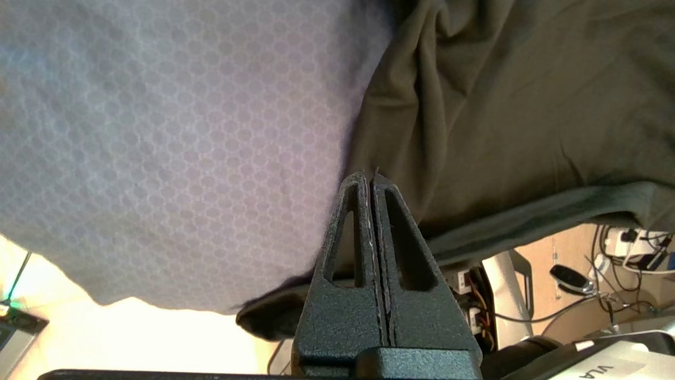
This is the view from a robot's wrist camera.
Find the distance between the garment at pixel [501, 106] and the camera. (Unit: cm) About 21.7 centimetres.
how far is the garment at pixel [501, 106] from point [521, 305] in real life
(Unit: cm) About 49.5 centimetres.
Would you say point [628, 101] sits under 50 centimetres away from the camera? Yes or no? Yes.
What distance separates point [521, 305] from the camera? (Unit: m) About 0.589 metres.
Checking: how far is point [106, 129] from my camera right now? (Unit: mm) About 167 millimetres.
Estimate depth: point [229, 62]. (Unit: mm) About 164 millimetres.
